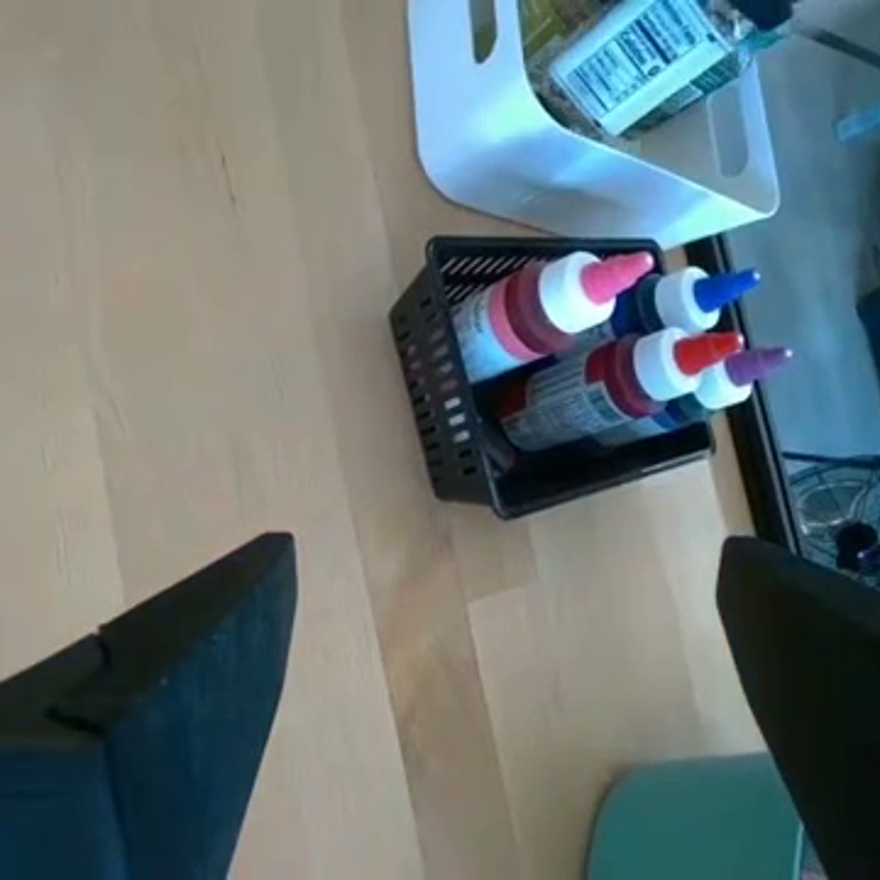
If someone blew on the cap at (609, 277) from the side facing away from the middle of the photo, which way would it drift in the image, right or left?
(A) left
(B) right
A
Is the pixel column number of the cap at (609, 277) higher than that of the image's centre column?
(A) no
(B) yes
B
